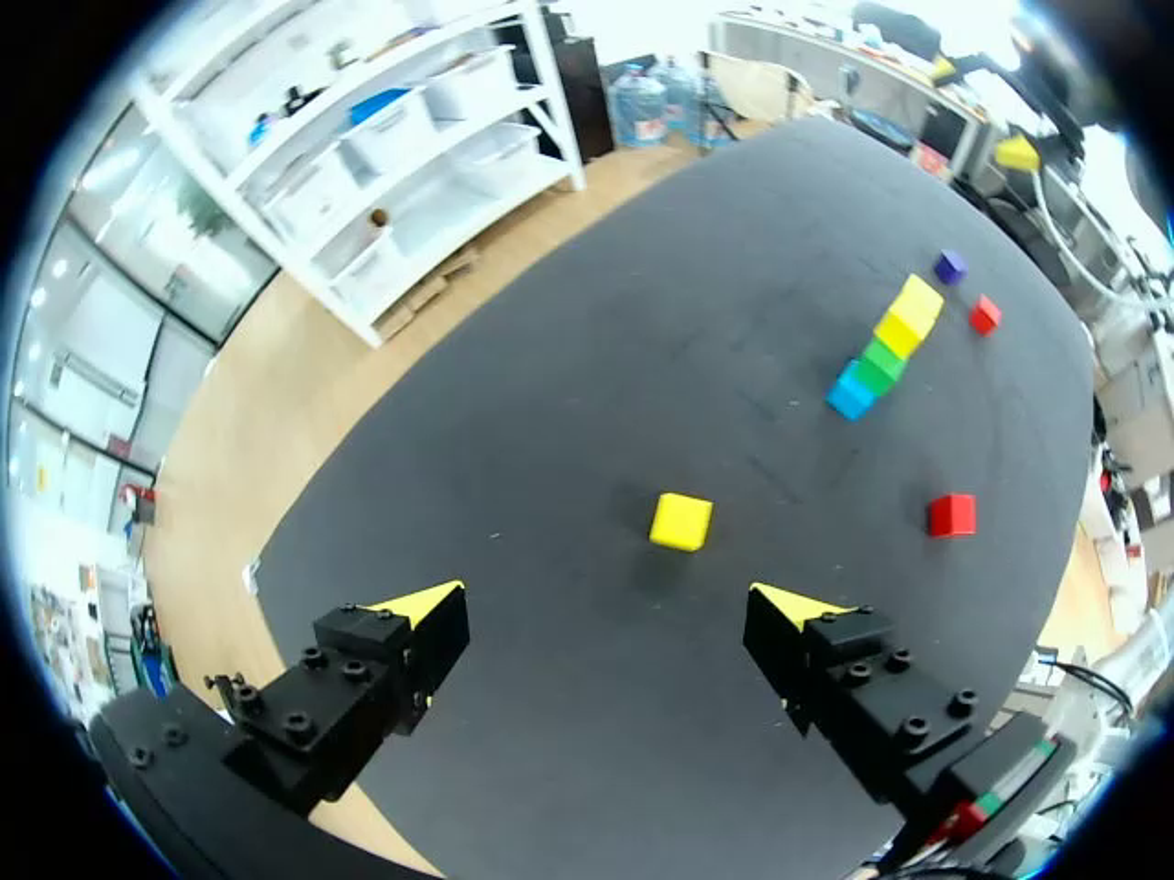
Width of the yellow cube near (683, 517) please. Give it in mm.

It's about 34 millimeters across.

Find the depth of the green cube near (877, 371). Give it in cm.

Looks like 21.9 centimeters.

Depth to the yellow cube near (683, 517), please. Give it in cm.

Roughly 23.7 centimeters from the viewpoint.

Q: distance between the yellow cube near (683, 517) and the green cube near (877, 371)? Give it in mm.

175 millimeters or so.

